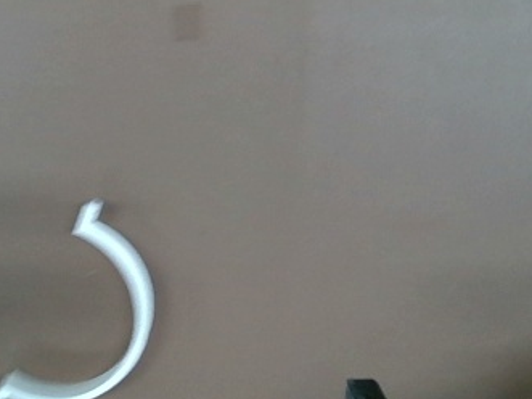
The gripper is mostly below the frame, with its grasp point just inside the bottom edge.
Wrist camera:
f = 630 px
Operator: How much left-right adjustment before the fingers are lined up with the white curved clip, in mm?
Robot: Left 136 mm
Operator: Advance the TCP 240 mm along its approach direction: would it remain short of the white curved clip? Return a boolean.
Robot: True
